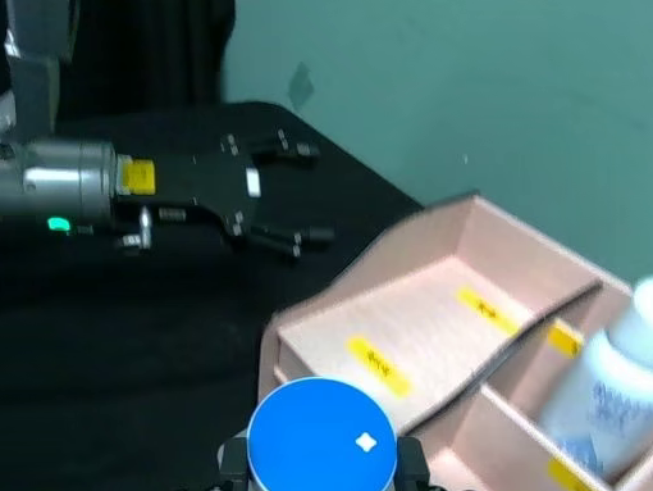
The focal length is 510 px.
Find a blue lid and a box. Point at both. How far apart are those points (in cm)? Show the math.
Blue lid: pixel (320, 437), depth: about 15.5 cm
Box: pixel (460, 277), depth: about 38.5 cm
Offset in the image plane: about 13.0 cm
Depth offset = 38.5 - 15.5 = 23.0 cm
Total distance = sqrt(offset in the image plane^2 + depth offset^2) = sqrt(13.0^2 + 23.0^2) = 26.4 cm
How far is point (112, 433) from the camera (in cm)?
34.7
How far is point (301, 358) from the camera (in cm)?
30.9
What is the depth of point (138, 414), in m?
0.362
